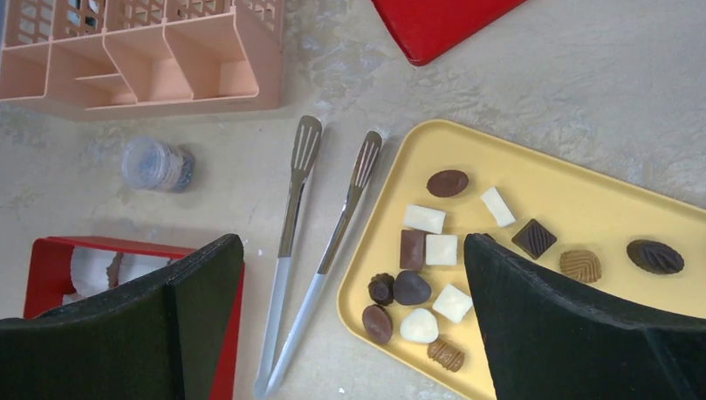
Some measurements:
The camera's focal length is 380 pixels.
Work out how far the chocolate seen at column 412, row 288 is from the point at column 451, row 292. No need to be exact.
3 centimetres

How far away from the viewer does the point at column 235, row 61 sit? No need to be exact.
44 centimetres

What's the range from the camera to the chocolate seen at column 412, row 288? No need to be exact.
34 centimetres

